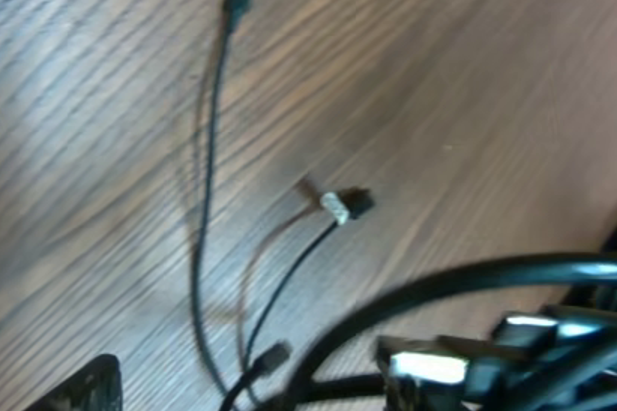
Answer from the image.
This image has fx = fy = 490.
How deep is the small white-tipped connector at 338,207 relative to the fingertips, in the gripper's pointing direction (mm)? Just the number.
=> 201
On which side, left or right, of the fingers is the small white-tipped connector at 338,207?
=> right
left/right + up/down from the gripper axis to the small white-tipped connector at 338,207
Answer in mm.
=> right by 48 and down by 59
